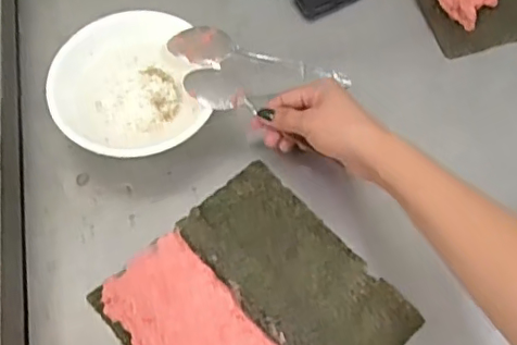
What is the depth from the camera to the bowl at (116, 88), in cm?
55.8
